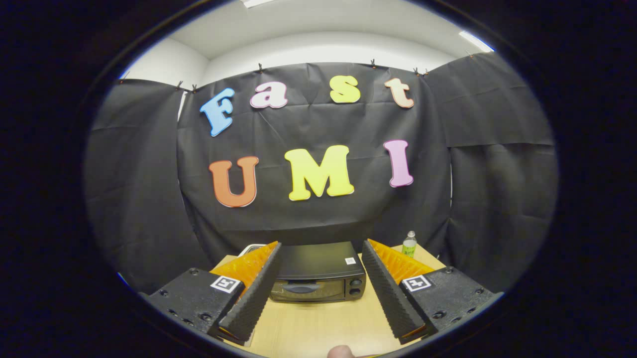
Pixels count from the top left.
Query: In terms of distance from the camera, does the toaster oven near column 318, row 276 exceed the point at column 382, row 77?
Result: No
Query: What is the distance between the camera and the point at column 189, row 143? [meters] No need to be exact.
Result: 0.81 m, roughly.
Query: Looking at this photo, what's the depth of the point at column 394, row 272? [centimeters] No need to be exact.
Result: 8 cm, roughly.
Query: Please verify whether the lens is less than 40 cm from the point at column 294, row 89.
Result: No
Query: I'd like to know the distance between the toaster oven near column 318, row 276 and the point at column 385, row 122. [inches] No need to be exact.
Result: I get 39 in.
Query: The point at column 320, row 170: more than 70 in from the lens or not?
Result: No
